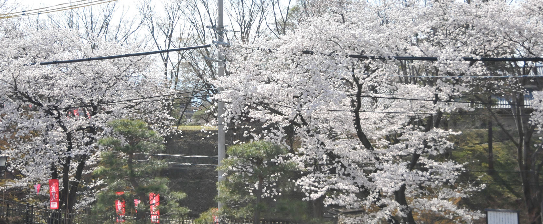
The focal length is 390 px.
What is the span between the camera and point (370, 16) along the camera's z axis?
13330 mm

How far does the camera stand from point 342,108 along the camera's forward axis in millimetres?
11284

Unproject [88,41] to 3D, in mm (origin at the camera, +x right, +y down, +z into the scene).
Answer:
(-7658, -2969, 16294)

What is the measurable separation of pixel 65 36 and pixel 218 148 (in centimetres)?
927

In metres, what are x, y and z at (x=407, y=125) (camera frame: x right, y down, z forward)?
(4.05, 0.39, 11.84)

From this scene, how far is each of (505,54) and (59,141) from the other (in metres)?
15.0

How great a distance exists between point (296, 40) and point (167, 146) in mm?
18597

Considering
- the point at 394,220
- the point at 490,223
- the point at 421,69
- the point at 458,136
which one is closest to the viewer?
the point at 490,223

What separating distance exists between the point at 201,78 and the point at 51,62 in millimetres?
14709

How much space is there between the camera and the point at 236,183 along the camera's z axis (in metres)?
8.59

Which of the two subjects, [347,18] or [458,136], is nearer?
[347,18]

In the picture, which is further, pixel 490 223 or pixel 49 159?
pixel 49 159

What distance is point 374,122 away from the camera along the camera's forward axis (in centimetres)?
1256

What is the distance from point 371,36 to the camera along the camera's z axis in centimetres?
982

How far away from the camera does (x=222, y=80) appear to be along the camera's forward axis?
10.5 metres

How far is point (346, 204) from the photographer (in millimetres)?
11752

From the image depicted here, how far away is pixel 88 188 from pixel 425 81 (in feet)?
50.1

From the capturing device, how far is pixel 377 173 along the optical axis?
9951 millimetres

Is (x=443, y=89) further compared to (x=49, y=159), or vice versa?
(x=49, y=159)

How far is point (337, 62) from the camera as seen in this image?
32.0 feet

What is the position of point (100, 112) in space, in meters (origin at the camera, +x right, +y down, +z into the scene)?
(-6.01, 0.02, 13.73)

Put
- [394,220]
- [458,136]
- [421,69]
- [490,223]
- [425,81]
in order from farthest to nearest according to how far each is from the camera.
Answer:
[458,136], [421,69], [425,81], [394,220], [490,223]

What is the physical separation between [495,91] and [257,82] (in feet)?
30.6
